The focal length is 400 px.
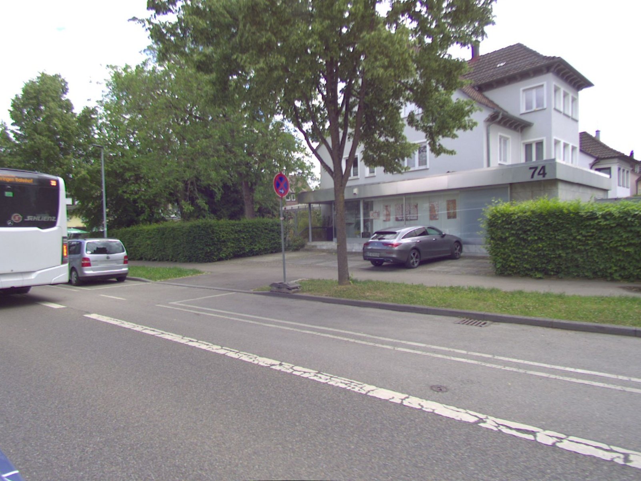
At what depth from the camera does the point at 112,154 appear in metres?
29.8

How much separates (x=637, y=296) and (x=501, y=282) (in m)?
2.94

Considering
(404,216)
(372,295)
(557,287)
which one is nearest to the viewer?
(372,295)

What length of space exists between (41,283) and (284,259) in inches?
480

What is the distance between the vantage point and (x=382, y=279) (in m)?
11.4

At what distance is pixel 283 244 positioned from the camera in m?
24.5

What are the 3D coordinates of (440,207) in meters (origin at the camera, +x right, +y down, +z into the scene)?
(5.34, -1.41, 18.21)

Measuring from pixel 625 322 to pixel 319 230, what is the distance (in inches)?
768

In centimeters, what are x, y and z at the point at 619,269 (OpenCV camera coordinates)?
(708, 67, 996)

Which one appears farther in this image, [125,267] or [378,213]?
[378,213]

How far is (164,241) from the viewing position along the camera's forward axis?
2261 cm

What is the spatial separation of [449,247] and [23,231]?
13405mm

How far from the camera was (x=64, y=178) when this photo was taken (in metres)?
8.79

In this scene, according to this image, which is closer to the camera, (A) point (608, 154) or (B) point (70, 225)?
(B) point (70, 225)

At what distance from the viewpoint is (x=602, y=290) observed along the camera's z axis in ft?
28.3

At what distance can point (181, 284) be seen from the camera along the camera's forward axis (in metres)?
12.6

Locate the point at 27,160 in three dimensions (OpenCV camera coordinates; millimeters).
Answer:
(-17398, -4630, 22612)

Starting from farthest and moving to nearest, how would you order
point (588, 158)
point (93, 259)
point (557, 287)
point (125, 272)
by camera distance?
point (588, 158)
point (125, 272)
point (93, 259)
point (557, 287)

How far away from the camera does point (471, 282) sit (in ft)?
34.7

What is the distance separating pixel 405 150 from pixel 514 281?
14.3 ft

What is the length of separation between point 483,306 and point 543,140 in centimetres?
1679

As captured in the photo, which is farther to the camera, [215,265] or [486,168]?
[215,265]

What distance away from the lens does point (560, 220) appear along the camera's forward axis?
34.4 feet
